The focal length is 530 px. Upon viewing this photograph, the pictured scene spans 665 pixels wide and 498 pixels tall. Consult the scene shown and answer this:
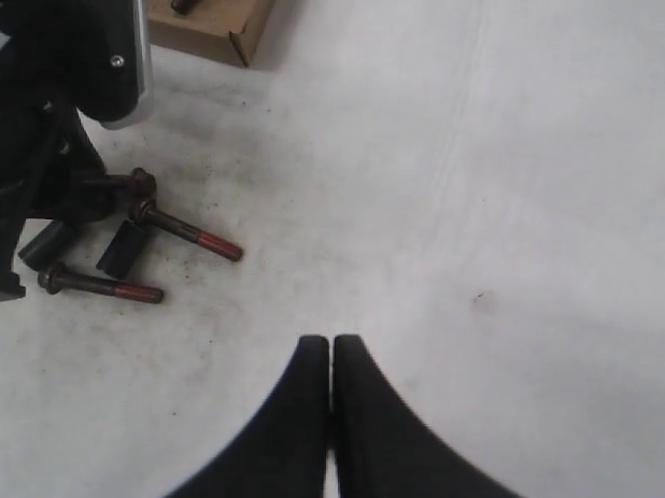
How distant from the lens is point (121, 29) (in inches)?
8.00

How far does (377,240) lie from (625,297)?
146mm

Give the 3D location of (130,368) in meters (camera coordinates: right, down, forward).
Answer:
(-0.121, 0.072, 0.322)

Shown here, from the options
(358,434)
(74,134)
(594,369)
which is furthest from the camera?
(594,369)

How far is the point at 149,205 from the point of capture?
325 millimetres

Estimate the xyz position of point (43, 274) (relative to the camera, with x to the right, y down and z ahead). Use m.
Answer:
(-0.173, 0.015, 0.318)

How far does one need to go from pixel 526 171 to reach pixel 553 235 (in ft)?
0.139

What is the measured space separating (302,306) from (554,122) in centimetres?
19.5

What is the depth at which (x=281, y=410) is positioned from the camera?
0.278ft

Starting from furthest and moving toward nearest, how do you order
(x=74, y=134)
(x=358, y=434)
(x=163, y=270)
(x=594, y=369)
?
(x=163, y=270) > (x=594, y=369) > (x=74, y=134) > (x=358, y=434)

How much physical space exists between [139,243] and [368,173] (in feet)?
0.485

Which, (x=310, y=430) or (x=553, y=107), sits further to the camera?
(x=553, y=107)

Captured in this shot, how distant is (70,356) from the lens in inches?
12.81

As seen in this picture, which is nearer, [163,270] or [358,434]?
[358,434]

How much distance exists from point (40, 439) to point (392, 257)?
0.235 metres

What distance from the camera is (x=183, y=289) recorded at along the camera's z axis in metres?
0.328

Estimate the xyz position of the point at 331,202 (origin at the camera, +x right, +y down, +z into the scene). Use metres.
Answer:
(0.000, -0.029, 0.332)

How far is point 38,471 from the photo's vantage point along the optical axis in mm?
314

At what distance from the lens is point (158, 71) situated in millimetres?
357

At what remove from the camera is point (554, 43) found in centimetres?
34.0

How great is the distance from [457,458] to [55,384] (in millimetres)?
315

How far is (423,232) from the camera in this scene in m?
0.324
